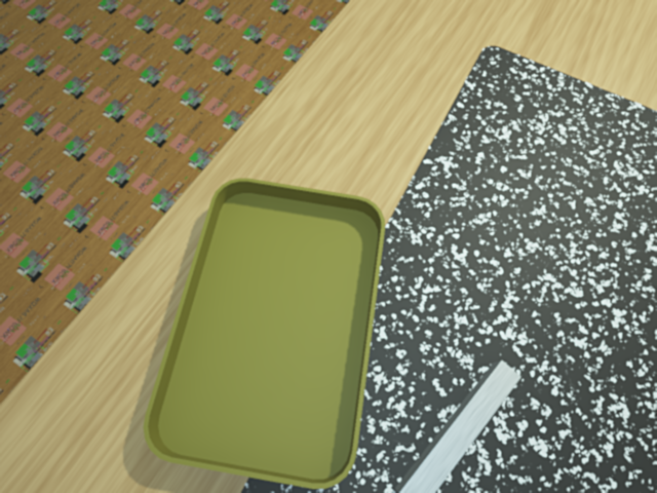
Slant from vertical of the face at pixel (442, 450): 90°
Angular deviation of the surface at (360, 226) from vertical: 90°
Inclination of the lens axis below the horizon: 68°
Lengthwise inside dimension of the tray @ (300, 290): 19 centimetres
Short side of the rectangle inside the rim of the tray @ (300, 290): 12 centimetres
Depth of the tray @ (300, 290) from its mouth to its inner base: 2 centimetres
